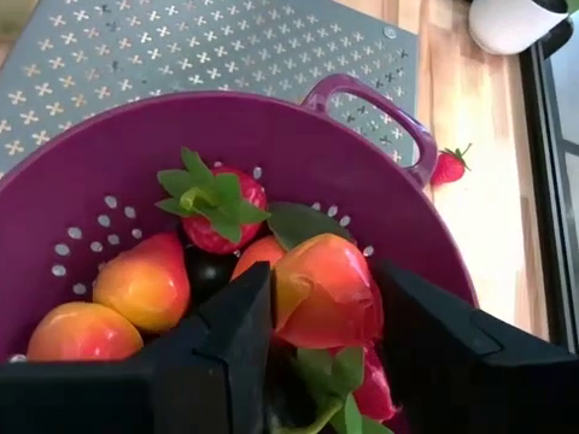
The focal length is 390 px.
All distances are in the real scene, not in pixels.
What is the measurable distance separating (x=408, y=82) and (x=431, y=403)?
0.22 metres

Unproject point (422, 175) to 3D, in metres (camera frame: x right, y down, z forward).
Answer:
(0.047, -0.015, 0.138)

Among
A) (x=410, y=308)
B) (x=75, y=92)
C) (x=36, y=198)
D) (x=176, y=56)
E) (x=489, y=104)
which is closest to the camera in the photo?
(x=410, y=308)

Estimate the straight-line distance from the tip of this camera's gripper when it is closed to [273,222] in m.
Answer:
0.04

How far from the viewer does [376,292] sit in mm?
92

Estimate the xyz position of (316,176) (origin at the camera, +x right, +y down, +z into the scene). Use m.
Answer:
(0.010, -0.015, 0.146)

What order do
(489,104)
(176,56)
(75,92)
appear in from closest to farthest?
(75,92) → (176,56) → (489,104)

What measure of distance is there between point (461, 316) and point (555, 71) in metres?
2.59

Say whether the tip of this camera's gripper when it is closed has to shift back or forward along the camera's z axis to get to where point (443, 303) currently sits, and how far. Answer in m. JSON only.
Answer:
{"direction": "back", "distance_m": 0.031}

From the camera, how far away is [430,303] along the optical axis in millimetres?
78

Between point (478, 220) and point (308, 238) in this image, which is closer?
point (308, 238)

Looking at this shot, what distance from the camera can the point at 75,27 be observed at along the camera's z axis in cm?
19.4

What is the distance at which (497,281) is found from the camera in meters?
0.39

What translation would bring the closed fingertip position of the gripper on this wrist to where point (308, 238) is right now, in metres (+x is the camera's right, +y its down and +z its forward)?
(-0.005, -0.010, 0.031)

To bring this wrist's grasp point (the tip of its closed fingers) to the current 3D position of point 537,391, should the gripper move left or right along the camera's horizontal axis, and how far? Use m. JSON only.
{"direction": "right", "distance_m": 0.018}

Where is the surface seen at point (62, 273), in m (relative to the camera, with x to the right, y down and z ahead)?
(-0.072, 0.018, 0.125)

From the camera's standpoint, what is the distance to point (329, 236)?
94 millimetres

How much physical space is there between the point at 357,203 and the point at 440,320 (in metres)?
0.08

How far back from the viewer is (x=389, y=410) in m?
0.10

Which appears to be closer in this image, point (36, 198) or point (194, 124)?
point (36, 198)

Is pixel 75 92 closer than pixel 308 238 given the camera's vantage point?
No

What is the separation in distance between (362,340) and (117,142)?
3.56 inches

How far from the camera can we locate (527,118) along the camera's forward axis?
486 mm

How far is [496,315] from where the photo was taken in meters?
0.38

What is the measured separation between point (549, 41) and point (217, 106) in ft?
2.00

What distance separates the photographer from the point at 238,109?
5.12 inches

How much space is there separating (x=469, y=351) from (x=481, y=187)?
41.3 centimetres
